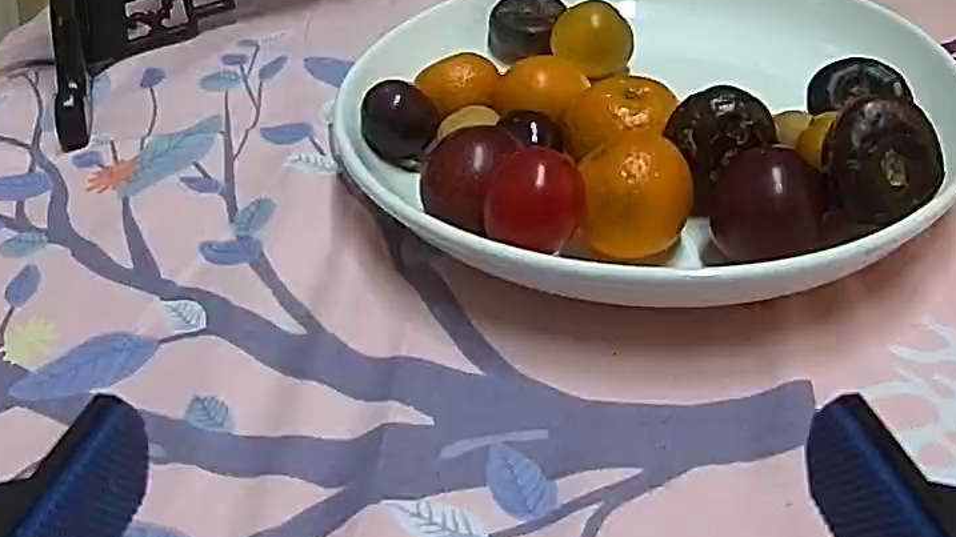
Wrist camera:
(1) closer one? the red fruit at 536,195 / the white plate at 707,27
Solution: red fruit
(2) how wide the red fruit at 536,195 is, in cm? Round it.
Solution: 3
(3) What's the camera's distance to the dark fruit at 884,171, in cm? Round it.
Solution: 22
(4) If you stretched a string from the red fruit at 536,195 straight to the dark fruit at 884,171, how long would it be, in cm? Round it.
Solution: 11
